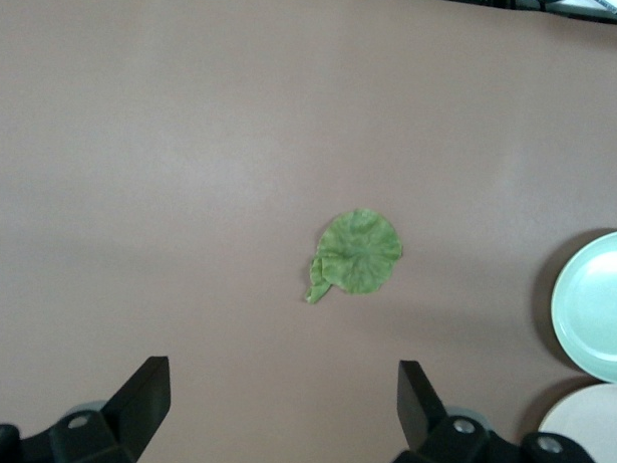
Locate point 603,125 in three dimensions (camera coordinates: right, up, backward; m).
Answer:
(0.386, 0.139, -0.505)

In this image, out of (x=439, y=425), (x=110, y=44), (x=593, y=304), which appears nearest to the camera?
(x=439, y=425)

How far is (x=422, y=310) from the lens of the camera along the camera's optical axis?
0.532 m

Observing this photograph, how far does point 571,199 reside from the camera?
512 mm

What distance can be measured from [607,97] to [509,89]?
0.412ft

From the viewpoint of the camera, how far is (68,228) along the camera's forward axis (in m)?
0.559

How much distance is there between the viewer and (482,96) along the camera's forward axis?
51.3 centimetres

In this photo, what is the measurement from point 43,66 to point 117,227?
25.1 cm

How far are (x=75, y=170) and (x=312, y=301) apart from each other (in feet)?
1.268

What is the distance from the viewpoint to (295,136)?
0.531m

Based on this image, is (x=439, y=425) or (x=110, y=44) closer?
(x=439, y=425)

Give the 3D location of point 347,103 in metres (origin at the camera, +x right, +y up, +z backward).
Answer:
(0.053, 0.172, -0.525)

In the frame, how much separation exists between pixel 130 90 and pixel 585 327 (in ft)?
2.281

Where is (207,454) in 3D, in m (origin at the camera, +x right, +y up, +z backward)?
(-0.148, -0.326, -0.563)

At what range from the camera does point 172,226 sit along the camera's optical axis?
1.801 ft

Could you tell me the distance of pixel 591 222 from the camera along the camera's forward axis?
51.1 centimetres

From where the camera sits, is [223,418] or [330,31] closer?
[330,31]

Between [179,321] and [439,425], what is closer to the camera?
[439,425]

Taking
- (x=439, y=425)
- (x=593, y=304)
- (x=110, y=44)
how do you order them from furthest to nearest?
1. (x=110, y=44)
2. (x=593, y=304)
3. (x=439, y=425)

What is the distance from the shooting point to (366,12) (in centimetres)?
51.8

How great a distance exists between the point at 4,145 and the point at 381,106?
0.542 metres

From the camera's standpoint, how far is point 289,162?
533 millimetres

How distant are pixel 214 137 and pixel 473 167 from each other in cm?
35.4
